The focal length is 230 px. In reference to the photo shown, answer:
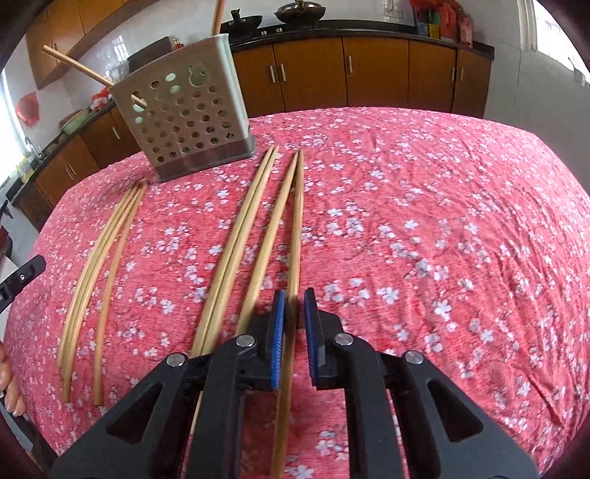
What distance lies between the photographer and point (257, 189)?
194 mm

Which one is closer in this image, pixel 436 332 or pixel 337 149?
pixel 436 332

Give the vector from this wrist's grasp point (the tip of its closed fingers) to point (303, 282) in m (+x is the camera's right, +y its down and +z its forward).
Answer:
(0.004, -0.010, 0.009)

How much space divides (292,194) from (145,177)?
23.5 cm

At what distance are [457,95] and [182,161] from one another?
5.759ft

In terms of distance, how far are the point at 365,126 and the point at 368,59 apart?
1.156 m

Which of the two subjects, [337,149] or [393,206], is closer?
[393,206]

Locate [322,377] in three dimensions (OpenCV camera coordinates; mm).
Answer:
(9, 46, 65)

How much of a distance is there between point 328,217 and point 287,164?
87 millimetres

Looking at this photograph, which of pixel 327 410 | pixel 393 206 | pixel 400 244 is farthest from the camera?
pixel 393 206

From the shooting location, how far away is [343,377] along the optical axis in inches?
2.58

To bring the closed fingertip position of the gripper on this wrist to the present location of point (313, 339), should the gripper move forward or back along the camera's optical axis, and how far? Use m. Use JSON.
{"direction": "back", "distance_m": 0.049}

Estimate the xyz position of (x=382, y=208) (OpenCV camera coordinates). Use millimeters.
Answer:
(68, -24, 167)

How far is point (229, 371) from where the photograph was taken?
0.062 meters

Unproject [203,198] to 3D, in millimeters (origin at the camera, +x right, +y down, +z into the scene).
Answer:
(-88, -40, 207)

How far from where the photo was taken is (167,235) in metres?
0.183

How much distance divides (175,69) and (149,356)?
0.239 meters

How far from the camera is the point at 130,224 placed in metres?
0.204

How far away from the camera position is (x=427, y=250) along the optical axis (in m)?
0.137

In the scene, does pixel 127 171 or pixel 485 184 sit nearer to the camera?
pixel 485 184

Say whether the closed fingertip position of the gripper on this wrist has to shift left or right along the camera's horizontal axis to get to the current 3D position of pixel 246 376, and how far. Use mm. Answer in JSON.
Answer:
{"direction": "left", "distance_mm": 17}

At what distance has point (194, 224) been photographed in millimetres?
186

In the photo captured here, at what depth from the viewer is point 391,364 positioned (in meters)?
0.069

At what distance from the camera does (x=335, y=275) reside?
0.138 meters

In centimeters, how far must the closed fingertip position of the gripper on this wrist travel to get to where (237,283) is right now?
4.1

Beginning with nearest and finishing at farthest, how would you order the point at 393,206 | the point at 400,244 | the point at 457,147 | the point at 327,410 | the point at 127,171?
the point at 327,410
the point at 400,244
the point at 393,206
the point at 457,147
the point at 127,171
